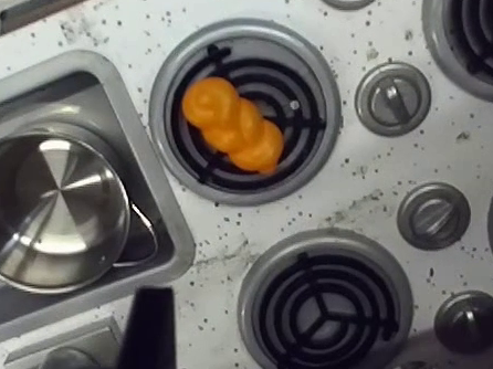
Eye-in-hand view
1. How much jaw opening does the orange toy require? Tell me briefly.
Roughly 1.5 in.
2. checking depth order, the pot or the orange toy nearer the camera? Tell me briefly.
The orange toy sits closer.
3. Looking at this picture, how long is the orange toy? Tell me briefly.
close to 3.0 in
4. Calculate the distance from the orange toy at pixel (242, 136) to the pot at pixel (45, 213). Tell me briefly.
Around 7.3 in.
